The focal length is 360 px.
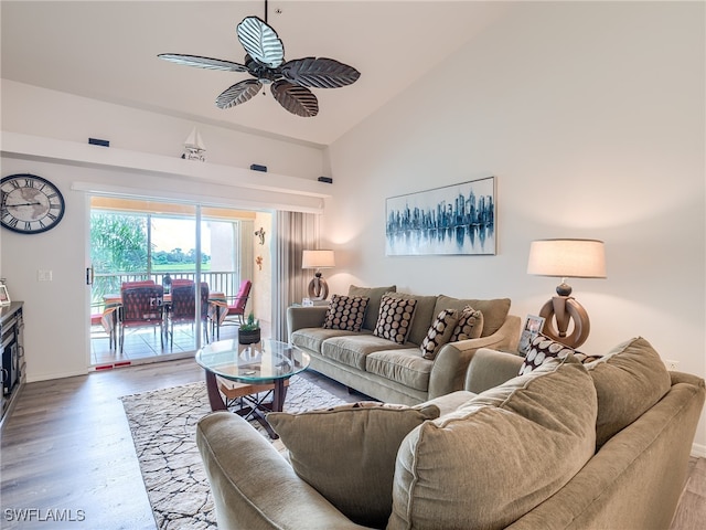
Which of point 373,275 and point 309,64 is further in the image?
point 373,275

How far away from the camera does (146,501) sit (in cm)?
190

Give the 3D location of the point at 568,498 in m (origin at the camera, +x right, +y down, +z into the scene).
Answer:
(0.44, 0.48, 0.75)

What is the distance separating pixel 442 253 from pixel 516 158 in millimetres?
1154

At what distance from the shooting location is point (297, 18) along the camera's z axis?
3068 mm

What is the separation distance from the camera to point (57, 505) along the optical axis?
6.13 ft

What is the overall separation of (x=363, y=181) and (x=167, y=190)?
245cm

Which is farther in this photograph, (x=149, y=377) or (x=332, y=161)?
(x=332, y=161)

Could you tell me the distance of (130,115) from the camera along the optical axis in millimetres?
4078

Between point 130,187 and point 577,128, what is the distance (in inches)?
175

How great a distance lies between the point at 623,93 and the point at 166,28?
363 centimetres

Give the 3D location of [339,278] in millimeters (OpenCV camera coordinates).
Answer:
(-203, 203, 5375)

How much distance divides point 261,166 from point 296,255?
4.42 feet

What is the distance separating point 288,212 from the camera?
5332mm

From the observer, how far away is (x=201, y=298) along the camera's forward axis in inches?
188

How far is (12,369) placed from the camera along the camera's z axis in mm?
3027

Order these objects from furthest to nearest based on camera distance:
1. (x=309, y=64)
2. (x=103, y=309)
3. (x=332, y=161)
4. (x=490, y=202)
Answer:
(x=332, y=161) > (x=103, y=309) > (x=490, y=202) > (x=309, y=64)

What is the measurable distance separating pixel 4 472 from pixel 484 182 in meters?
4.08

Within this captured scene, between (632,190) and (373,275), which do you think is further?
(373,275)

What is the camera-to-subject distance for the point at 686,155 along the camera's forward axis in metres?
2.38

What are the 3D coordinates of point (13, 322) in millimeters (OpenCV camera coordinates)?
(-2857, 488, 3074)

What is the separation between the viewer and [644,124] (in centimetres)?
254

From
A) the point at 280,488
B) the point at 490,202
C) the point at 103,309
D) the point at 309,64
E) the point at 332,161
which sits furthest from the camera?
the point at 332,161
